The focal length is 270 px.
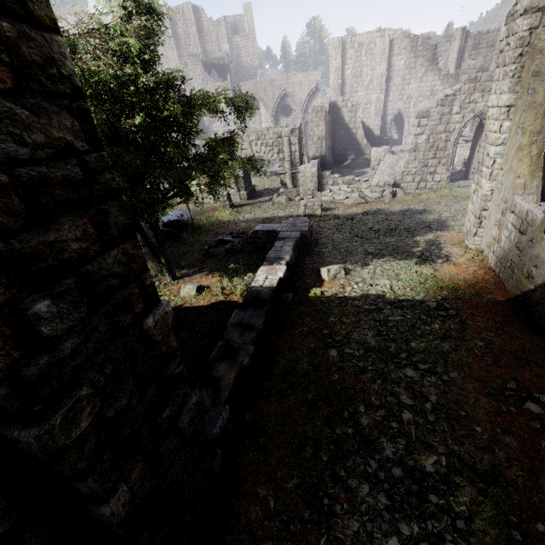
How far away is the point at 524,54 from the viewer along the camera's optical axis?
768 cm

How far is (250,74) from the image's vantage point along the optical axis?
50.5m

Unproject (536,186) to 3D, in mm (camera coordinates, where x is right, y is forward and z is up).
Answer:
(7550, 7781, 2444)

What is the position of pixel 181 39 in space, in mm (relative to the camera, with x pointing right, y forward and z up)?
(-15840, 47594, 40678)

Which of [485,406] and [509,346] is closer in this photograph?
[485,406]

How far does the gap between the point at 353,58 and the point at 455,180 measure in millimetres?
22429

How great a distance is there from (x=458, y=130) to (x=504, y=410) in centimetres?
1726

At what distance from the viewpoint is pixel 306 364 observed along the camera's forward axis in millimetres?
6156

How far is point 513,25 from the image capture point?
7.90 metres

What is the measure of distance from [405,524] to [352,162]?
27.8m

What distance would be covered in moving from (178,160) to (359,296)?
6.78m

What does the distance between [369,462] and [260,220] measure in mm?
14774

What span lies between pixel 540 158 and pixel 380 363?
754cm

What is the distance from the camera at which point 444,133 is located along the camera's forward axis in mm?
16500

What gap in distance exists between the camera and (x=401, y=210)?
1555 centimetres

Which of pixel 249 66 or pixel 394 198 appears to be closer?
pixel 394 198

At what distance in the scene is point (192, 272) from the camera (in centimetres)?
1145

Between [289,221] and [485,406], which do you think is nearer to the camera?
[485,406]

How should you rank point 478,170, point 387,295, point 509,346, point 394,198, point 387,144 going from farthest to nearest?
point 387,144
point 394,198
point 478,170
point 387,295
point 509,346

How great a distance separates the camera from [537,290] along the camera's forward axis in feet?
21.4

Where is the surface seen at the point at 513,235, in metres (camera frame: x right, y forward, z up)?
(6.98, 7.88, 1.07)

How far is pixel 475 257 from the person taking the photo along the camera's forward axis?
982 cm

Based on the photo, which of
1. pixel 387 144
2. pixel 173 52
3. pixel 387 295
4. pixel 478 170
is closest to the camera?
pixel 387 295
